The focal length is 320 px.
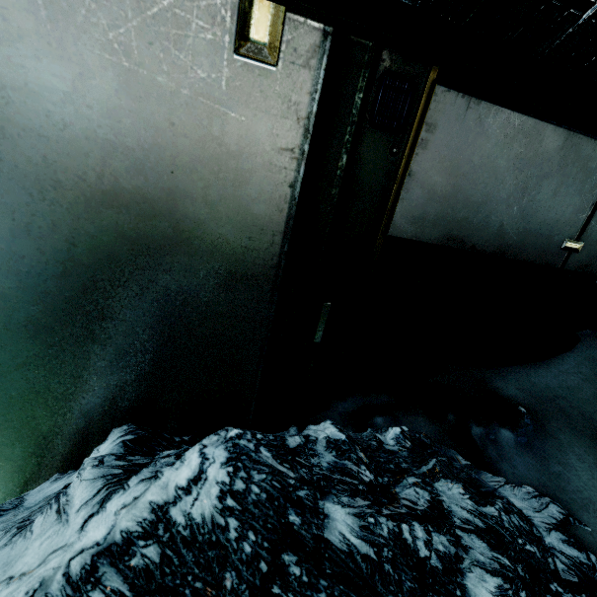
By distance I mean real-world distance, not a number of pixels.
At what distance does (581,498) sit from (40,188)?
2434mm

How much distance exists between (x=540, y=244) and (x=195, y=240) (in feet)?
5.39

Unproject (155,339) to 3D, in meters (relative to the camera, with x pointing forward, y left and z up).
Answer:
(1.39, 0.64, -0.18)

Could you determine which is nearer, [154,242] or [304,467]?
[304,467]

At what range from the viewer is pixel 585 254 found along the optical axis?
65.8 inches

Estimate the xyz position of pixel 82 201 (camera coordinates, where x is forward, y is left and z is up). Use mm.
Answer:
(1116, 770, 343)

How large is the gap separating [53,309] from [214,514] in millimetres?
1077

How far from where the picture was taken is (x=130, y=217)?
1.17 m

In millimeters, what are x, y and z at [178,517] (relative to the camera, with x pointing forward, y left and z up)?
(657, 255, -462)

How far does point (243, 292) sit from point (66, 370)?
0.84m

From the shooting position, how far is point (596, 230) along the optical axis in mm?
1622

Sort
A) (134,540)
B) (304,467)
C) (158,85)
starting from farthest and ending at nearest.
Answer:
(158,85) → (304,467) → (134,540)

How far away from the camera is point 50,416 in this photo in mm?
1444

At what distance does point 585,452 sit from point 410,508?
1.16m

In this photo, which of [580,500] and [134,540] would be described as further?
[580,500]

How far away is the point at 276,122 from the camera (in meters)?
1.14

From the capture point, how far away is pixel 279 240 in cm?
132

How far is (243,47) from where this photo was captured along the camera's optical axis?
1031 millimetres

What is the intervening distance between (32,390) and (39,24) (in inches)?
53.2

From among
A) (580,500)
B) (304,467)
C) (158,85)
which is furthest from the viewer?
(580,500)

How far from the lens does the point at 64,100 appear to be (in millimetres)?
993

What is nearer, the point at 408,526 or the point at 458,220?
the point at 408,526

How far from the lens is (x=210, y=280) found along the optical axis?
1.33 m
